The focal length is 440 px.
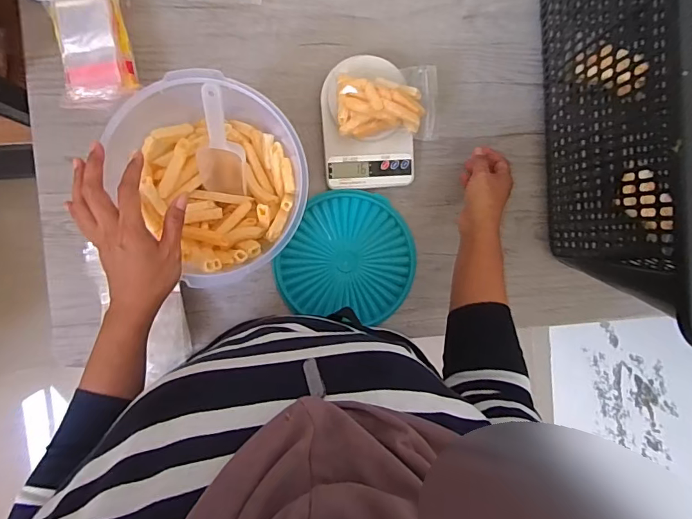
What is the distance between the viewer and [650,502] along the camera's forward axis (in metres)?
1.036

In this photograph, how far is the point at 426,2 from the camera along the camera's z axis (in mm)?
655

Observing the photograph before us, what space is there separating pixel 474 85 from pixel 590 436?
1037 millimetres

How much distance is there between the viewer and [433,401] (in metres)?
0.299

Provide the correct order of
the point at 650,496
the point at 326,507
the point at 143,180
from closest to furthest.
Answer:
the point at 326,507
the point at 143,180
the point at 650,496

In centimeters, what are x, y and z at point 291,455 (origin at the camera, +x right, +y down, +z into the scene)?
(-3.1, 10.9, 24.6)

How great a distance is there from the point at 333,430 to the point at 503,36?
2.141ft

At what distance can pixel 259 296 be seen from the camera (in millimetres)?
654

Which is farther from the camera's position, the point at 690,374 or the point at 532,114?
the point at 690,374

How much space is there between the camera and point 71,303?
64.2cm

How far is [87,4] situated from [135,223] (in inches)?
13.45

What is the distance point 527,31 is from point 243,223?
517 millimetres

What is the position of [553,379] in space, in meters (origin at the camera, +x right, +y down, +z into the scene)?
(0.656, 0.379, 1.394)

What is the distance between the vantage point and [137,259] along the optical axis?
1.386 ft

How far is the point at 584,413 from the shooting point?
126.3 cm

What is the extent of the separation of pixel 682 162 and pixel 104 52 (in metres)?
0.656

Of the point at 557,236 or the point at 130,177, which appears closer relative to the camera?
the point at 130,177

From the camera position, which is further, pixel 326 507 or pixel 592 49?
pixel 592 49

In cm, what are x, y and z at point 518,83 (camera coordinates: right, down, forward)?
(26.5, -27.0, 67.8)

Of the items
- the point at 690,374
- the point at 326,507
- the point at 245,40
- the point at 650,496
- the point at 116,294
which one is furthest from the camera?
the point at 650,496

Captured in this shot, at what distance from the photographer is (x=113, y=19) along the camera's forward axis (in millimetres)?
578

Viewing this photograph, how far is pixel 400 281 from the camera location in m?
0.673

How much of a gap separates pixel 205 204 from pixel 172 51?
25.2 centimetres
